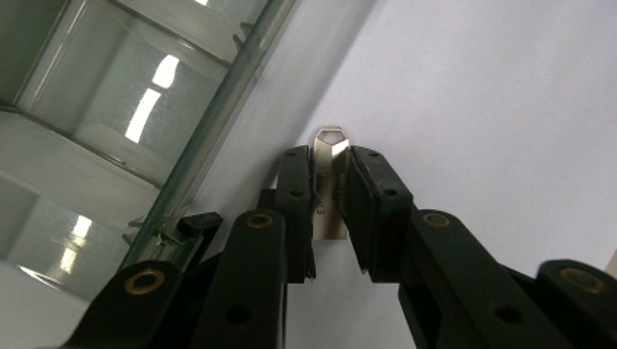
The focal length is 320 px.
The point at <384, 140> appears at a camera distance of 4 inches.
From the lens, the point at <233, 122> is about 4 inches away.
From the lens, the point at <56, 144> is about 4 inches away.
